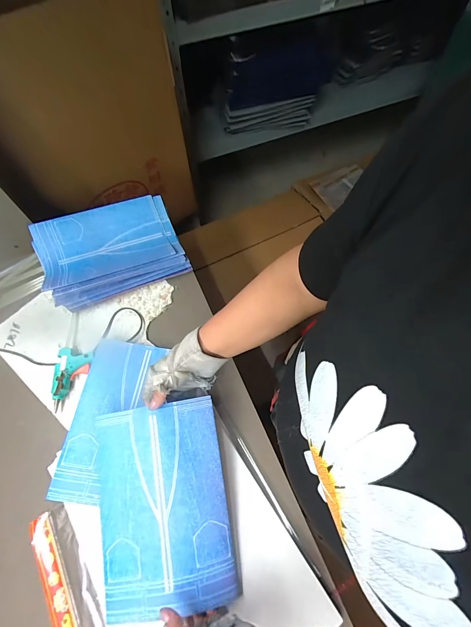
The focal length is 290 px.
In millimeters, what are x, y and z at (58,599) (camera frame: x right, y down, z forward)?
(-272, 440, 443)

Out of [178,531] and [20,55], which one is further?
[20,55]

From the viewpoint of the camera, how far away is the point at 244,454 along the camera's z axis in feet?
1.762

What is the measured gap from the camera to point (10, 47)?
707 mm

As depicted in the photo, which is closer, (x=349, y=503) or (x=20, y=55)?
(x=349, y=503)

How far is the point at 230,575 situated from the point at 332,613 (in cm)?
15.7

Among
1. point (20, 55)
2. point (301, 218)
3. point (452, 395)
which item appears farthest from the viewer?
point (301, 218)

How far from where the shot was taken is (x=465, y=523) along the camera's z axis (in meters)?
0.136

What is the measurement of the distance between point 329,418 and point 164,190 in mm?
1166

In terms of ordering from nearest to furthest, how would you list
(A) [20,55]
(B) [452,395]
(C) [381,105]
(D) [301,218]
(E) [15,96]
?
(B) [452,395] < (A) [20,55] < (E) [15,96] < (D) [301,218] < (C) [381,105]

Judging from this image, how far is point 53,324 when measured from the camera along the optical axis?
0.647 metres

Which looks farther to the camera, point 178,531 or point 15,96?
point 15,96

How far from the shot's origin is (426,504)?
15.1 centimetres

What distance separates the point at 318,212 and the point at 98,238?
2.740ft

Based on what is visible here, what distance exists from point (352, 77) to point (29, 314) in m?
2.066

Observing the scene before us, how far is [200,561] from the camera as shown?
16.63 inches

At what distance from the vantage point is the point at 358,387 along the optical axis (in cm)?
18.6

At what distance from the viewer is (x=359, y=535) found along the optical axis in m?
0.176

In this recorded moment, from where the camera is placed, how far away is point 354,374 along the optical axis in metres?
0.189

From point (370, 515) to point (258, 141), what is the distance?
166.4 centimetres

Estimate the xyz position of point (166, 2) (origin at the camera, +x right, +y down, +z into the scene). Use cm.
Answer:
(-21.4, -96.3, 89.4)

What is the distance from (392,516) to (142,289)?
2.049 feet

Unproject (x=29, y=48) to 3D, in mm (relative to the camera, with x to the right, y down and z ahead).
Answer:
(-507, -655, 714)
